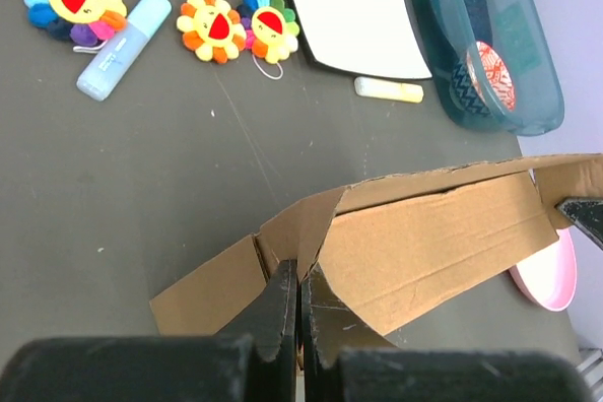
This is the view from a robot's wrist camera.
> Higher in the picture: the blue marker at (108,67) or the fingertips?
the blue marker at (108,67)
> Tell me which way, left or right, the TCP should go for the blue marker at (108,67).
left
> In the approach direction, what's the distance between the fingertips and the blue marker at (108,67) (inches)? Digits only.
8.3
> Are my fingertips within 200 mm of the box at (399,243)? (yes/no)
yes
